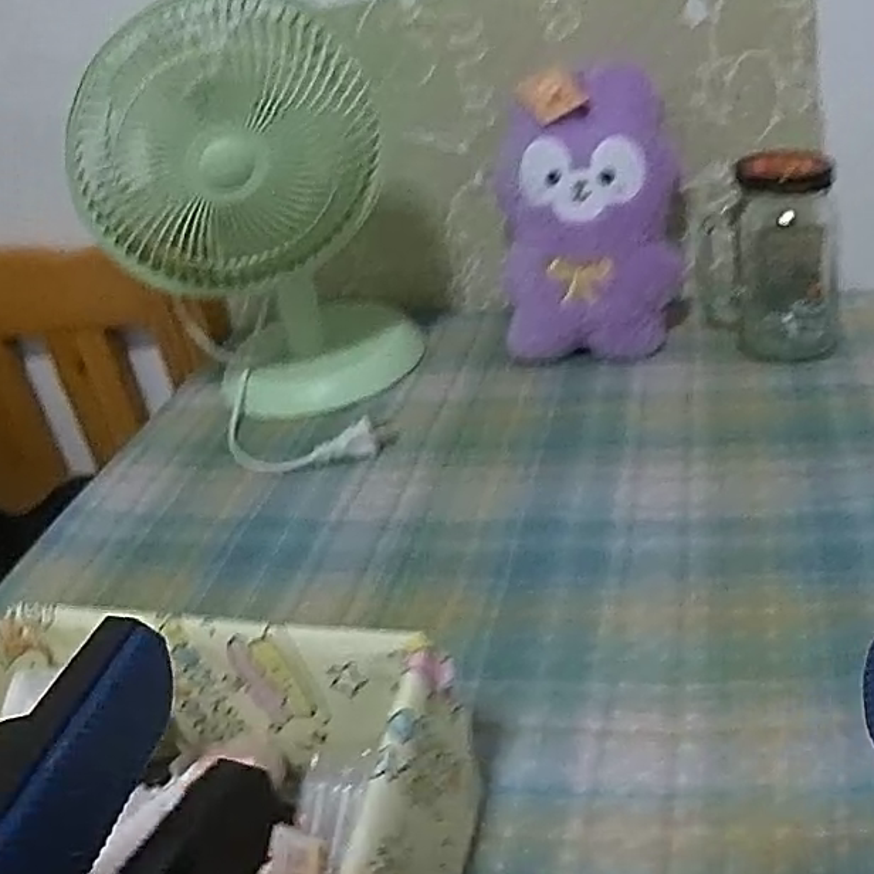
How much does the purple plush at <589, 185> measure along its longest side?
about 8.5 inches
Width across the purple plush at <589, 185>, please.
about 4.7 inches
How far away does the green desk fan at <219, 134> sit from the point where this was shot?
about 19.8 inches
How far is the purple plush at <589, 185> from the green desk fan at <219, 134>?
about 10.3 inches
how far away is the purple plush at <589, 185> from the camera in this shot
about 24.2 inches
